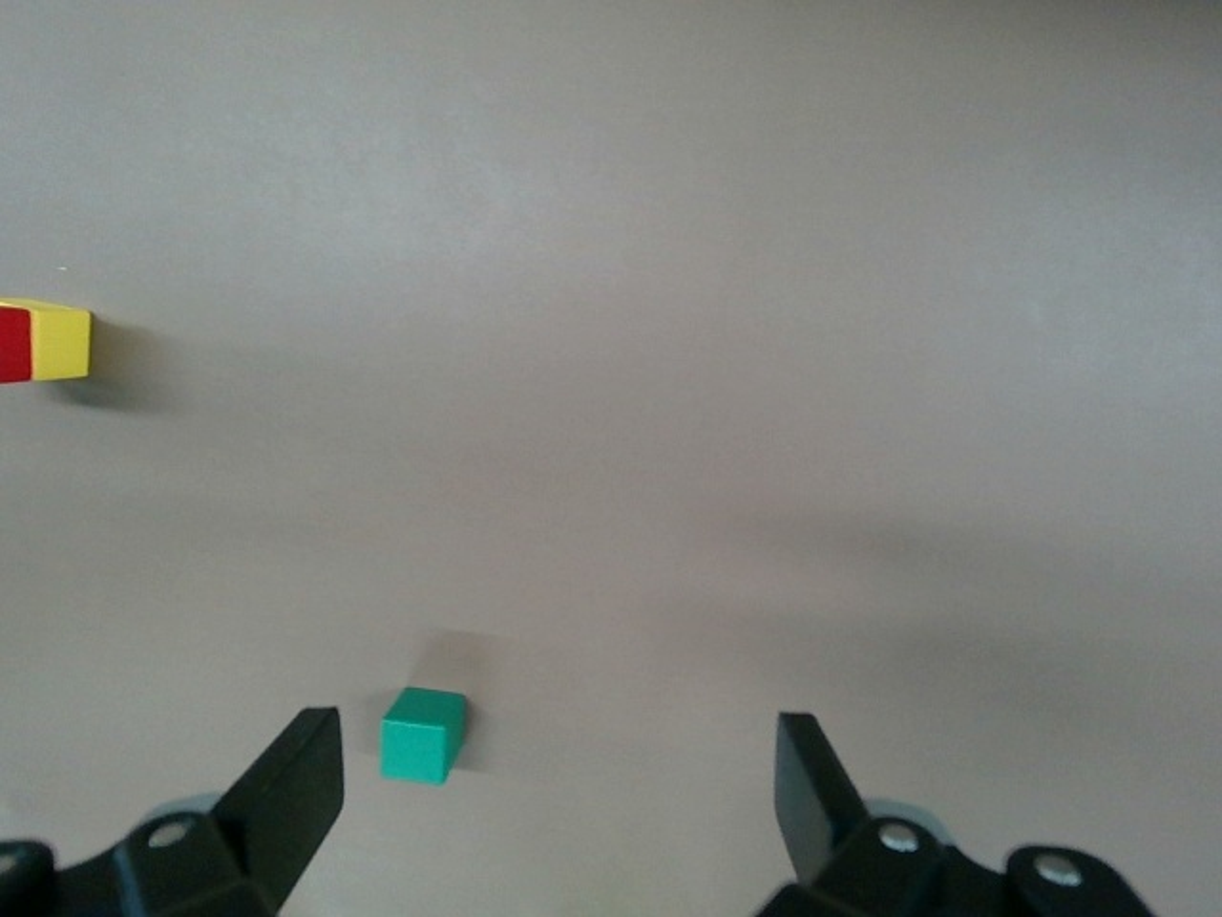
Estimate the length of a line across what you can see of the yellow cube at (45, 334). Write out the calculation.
True size ≈ 5.4 cm
Opposite edges: (45, 302), (45, 379)
Size in pixels = 379 - 302 = 77 px
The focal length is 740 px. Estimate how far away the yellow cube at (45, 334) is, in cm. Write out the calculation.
Distance from the camera = focal length × true size / size in pixels = 740 × 5.4 / 77 = 51.9 cm
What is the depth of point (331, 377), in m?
0.541
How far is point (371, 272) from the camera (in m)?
0.525
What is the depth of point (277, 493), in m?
0.562
